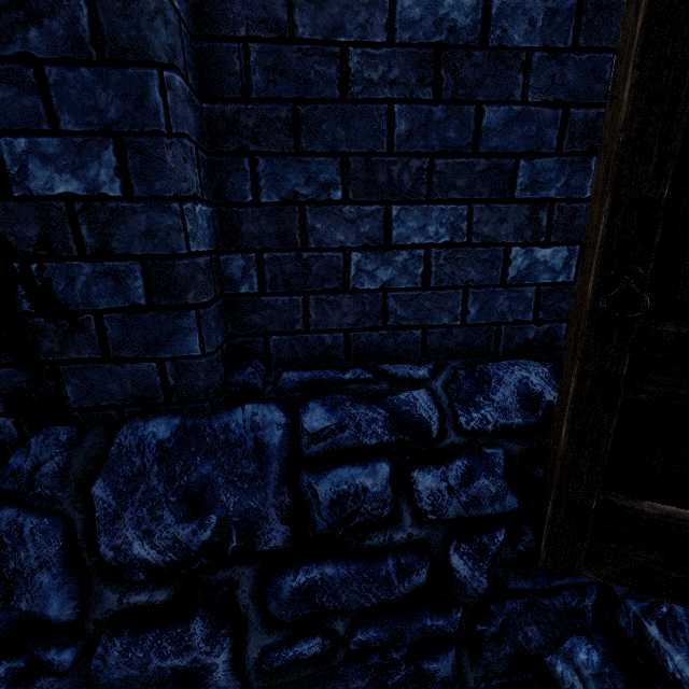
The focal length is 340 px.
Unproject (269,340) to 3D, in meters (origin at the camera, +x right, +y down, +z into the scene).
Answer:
(-0.35, -0.02, 1.61)

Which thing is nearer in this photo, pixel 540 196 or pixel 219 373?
pixel 219 373

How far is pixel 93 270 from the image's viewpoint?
1.18m

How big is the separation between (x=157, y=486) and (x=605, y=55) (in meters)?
2.40

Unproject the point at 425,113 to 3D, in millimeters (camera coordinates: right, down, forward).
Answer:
(331, -941, 1403)

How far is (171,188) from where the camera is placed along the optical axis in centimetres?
114

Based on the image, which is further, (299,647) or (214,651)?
(299,647)

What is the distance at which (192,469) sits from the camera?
122 centimetres

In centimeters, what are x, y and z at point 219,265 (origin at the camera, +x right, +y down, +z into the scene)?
(-53, -34, 146)

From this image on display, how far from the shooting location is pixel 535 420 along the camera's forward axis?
1484 mm

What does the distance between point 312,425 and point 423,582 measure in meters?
0.70

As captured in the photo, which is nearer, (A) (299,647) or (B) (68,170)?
(B) (68,170)

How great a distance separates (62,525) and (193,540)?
0.44 m

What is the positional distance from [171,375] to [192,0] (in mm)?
1350

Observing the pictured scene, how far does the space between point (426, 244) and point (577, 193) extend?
720 millimetres

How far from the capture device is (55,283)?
46.6 inches

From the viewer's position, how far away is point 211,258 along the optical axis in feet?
4.45

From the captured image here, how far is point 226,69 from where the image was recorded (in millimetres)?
1295

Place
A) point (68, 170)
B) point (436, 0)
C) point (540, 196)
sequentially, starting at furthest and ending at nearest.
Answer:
point (540, 196) → point (436, 0) → point (68, 170)

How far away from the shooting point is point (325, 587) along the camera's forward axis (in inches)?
47.7

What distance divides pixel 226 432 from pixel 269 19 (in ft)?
5.03

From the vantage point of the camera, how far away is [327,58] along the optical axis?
1.32m

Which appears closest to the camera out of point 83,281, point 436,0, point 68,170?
point 68,170
